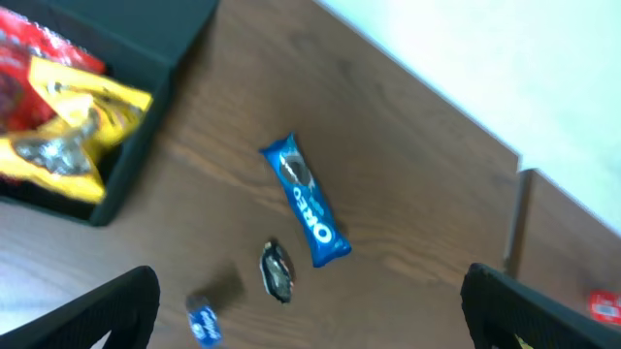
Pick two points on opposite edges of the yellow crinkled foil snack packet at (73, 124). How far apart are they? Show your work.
Physical size ≈ 12.5 cm
Edge pixels: (50, 189), (92, 74)
Size in the image = √((92 - 50)² + (189 - 74)²) = 122 px
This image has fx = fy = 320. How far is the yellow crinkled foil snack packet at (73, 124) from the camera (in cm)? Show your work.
Depth = focal length × physical size / size in the image = 320 × 12.5 / 122 = 32.8 cm
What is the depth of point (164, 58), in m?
0.32
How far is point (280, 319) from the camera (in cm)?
41.4
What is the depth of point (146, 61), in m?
0.33
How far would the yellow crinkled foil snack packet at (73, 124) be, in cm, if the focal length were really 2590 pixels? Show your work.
Depth = focal length × physical size / size in the image = 2590 × 12.5 / 122 = 265.4 cm
